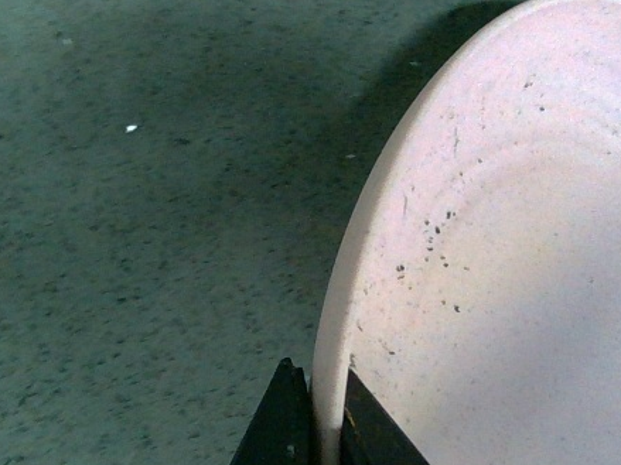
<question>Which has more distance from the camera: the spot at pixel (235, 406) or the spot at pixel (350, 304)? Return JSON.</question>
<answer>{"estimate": "spot at pixel (235, 406)"}</answer>
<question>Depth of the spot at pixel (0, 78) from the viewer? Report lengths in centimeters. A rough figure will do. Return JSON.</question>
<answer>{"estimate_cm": 22}</answer>
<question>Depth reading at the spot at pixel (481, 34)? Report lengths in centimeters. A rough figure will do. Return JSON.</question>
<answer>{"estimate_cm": 13}</answer>
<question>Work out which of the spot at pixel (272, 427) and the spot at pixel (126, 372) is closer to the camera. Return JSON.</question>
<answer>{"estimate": "spot at pixel (272, 427)"}</answer>
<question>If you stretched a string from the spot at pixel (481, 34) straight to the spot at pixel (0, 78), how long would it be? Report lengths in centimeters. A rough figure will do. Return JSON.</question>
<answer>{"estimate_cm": 19}</answer>
